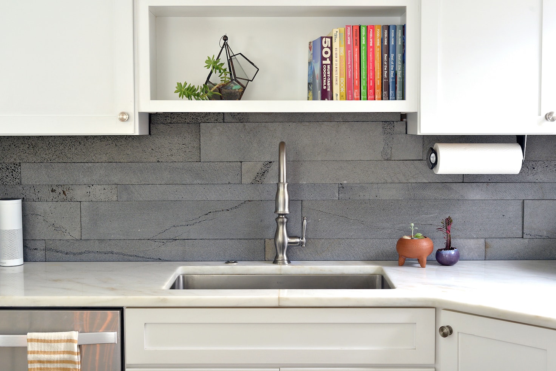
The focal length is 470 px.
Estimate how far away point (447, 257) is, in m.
1.854
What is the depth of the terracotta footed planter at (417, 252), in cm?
181.9
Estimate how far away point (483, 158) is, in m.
1.791
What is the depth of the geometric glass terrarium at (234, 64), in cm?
185.3
